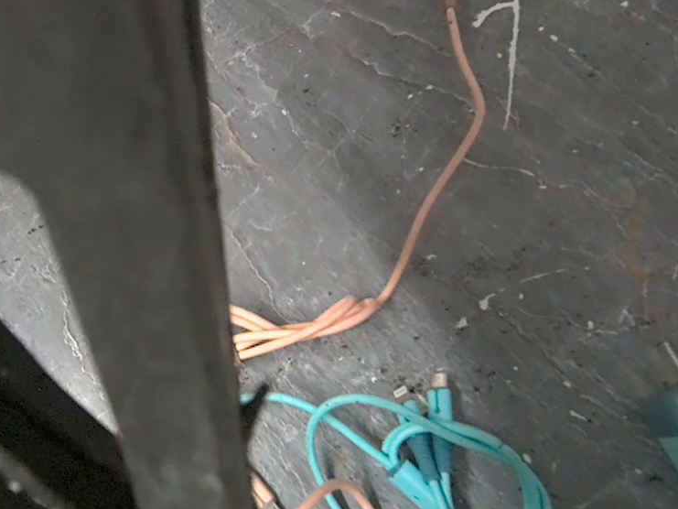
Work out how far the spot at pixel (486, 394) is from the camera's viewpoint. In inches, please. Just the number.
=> 10.9
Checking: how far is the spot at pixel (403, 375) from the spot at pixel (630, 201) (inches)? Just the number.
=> 4.7
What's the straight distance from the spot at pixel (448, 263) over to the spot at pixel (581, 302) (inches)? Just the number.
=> 2.1
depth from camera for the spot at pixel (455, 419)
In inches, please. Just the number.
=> 10.8
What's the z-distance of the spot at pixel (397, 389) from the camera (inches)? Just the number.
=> 10.8
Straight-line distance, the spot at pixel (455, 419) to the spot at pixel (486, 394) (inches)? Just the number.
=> 0.6
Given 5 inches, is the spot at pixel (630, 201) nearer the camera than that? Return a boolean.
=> false
